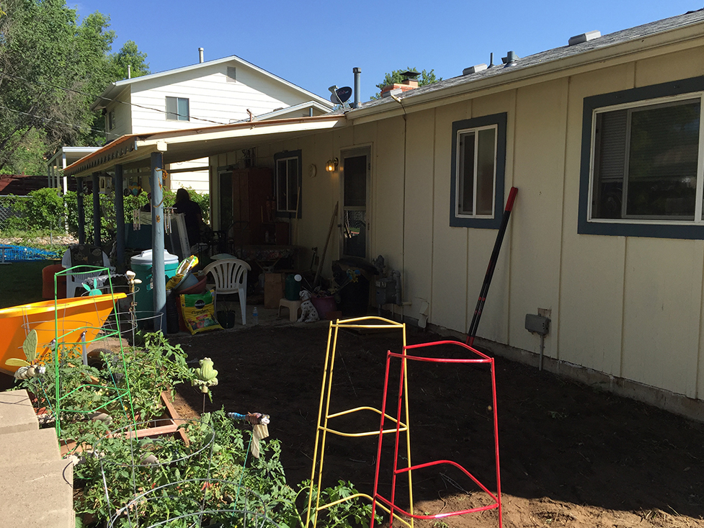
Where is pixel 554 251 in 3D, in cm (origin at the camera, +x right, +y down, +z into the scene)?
(193, -12, 520)

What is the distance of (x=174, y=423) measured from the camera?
139 inches

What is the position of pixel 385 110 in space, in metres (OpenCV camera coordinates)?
(0.42, -1.92, 6.84)

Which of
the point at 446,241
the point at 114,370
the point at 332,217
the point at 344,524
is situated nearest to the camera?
the point at 344,524

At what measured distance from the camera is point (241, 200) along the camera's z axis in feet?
36.6

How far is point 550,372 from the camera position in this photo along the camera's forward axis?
5.32m

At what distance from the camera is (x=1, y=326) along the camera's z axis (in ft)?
12.4

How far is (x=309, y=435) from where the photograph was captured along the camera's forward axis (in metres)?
4.01

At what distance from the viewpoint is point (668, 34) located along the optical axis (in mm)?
3908

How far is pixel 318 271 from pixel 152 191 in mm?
3228

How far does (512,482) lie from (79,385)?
9.01 feet

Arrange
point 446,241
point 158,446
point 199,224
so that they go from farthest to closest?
point 199,224 > point 446,241 > point 158,446

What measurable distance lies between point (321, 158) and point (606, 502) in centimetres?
711

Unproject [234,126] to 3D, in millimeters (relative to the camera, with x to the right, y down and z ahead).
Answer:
(-1410, -1653, 6561)

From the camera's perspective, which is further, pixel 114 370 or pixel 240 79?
pixel 240 79

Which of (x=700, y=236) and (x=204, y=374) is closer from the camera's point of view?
(x=204, y=374)

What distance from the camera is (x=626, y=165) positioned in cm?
462

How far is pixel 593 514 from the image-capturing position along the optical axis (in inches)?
119

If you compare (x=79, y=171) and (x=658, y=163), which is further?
(x=79, y=171)

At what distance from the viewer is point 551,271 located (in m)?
5.24

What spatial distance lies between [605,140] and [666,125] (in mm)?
529

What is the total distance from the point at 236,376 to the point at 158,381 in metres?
1.62

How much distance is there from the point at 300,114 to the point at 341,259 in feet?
22.3
